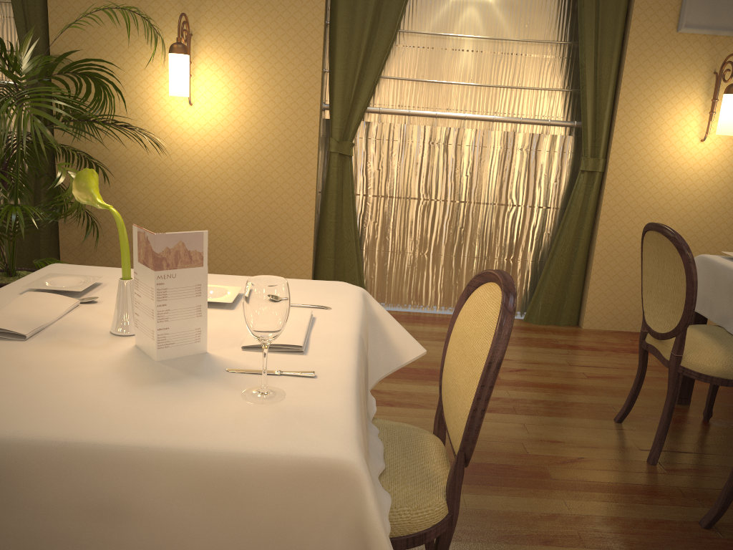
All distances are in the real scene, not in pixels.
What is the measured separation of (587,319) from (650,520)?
2201 mm

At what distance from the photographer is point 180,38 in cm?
357

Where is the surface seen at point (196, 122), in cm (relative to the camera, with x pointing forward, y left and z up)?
(395, 106, 95)

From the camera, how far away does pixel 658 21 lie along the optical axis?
381 centimetres

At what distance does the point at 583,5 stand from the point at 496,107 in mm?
774

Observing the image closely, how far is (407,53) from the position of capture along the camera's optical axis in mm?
4075

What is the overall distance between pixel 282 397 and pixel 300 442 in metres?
0.17

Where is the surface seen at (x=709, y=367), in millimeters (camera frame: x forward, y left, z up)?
(2453, -1326, -358)

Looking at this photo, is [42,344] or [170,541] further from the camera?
[42,344]

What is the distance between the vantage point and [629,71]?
3.88m

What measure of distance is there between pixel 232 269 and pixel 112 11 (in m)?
1.66

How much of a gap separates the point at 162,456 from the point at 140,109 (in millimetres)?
3374

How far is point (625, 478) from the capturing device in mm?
2459

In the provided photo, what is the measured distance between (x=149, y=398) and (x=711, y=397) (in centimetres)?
271

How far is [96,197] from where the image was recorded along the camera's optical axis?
1442 mm

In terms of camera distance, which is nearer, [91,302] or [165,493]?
[165,493]

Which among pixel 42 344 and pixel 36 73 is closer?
pixel 42 344

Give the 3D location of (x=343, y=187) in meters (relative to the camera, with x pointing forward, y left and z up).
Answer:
(4.08, 0.15, 0.56)

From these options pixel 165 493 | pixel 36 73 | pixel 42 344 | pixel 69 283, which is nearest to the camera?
pixel 165 493

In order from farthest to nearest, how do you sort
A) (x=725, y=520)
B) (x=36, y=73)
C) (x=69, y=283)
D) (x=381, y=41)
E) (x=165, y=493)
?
(x=381, y=41)
(x=36, y=73)
(x=725, y=520)
(x=69, y=283)
(x=165, y=493)

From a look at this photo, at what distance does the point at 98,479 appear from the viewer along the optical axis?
1016mm

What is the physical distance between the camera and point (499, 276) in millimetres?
1467

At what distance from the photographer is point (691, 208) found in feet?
13.4
